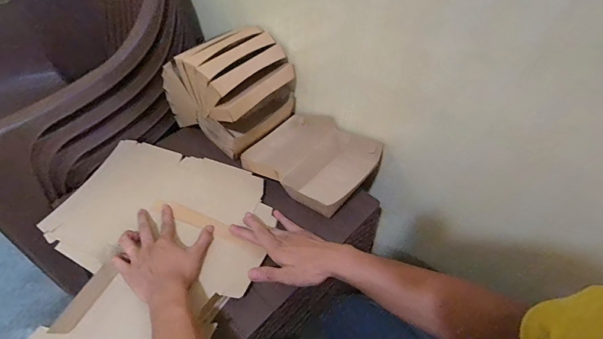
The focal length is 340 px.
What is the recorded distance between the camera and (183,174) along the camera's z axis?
0.655m

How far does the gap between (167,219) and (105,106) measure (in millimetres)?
292

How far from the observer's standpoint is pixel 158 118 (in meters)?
0.739

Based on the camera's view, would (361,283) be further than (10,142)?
No

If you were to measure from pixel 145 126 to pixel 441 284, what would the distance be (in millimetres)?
644

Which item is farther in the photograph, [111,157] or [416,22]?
[111,157]

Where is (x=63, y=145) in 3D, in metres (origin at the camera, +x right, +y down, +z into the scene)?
(-0.466, -0.046, 0.636)

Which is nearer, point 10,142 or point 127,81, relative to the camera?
point 10,142

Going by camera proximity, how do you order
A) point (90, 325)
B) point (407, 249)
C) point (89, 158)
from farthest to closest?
point (407, 249), point (89, 158), point (90, 325)

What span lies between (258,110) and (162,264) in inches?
13.91

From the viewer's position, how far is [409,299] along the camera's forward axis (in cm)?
45.9

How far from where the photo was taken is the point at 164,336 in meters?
0.390

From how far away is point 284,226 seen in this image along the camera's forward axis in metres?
0.583

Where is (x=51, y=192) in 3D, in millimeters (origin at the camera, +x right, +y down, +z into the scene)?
(-477, 44, 617)

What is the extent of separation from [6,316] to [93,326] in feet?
3.014

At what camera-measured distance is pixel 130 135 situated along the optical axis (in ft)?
2.323

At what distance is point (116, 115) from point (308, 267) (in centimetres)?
51.3

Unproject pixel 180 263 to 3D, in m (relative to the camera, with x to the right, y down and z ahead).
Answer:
(-0.185, 0.144, 0.502)

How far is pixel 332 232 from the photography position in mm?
600

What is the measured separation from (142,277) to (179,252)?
0.201 ft

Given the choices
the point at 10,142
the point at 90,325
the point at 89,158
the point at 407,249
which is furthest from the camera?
the point at 407,249

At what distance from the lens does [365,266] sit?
481 millimetres

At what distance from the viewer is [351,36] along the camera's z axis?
0.603 m
